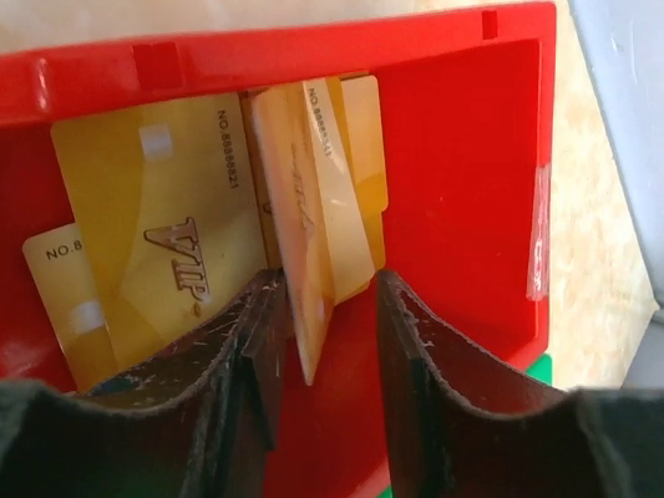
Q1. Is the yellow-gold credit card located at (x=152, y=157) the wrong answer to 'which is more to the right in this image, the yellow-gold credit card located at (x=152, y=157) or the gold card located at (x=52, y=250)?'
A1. no

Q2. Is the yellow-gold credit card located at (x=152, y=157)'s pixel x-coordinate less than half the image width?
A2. yes

